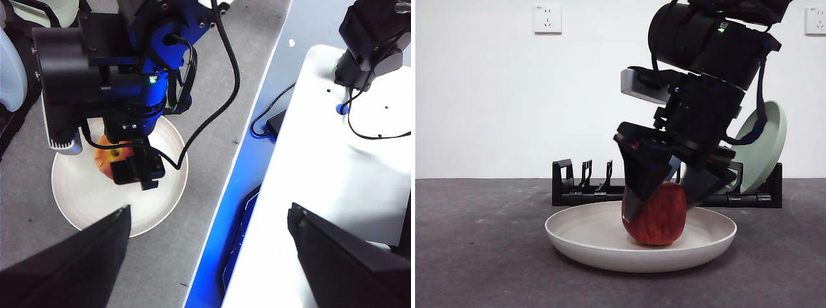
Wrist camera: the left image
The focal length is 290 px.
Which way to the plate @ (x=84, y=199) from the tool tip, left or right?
In this image, the plate @ (x=84, y=199) sits on the gripper's left.
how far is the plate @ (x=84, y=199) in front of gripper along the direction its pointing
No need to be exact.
The axial distance from the jaws to the plate @ (x=84, y=199) is 10 in.
